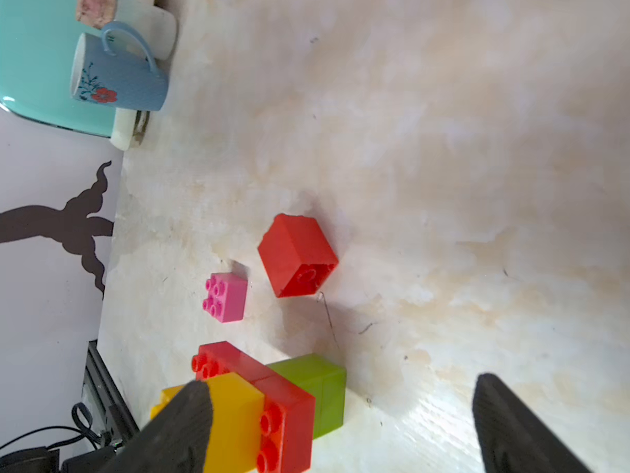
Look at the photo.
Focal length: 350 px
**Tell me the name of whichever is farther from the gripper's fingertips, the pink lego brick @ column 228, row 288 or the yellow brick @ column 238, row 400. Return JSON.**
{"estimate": "pink lego brick"}

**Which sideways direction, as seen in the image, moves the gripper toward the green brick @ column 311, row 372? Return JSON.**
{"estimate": "left"}

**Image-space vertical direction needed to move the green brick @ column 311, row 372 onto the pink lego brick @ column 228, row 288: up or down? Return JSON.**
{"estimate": "up"}

